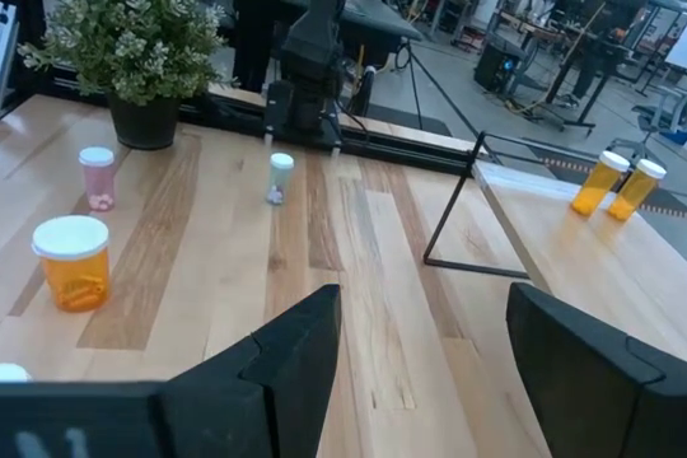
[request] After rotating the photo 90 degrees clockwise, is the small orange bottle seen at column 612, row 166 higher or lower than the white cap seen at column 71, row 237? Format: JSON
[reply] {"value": "lower"}
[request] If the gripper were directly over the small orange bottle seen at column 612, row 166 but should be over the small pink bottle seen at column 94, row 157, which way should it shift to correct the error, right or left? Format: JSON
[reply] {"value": "left"}
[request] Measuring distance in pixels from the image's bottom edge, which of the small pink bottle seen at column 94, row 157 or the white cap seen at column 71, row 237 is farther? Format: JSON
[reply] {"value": "the small pink bottle"}
